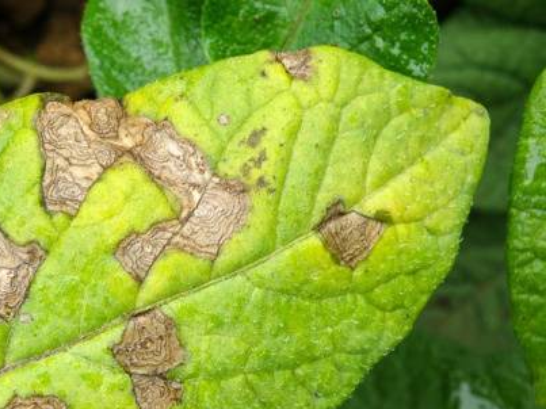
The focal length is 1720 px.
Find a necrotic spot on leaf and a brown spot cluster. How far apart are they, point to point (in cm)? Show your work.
Necrotic spot on leaf: at (2, 270), depth ≈ 18.1 cm
Brown spot cluster: at (159, 156), depth ≈ 17.8 cm
Difference in the image plane ≈ 2.0 cm
Depth difference = 18.1 - 17.8 = 0.3 cm
Straight-line distance = √(difference in the image plane² + depth difference²) = √(2.0² + 0.3²) = 2.0 cm
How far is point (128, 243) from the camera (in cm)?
17.8
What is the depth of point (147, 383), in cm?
18.0
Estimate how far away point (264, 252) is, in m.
0.175
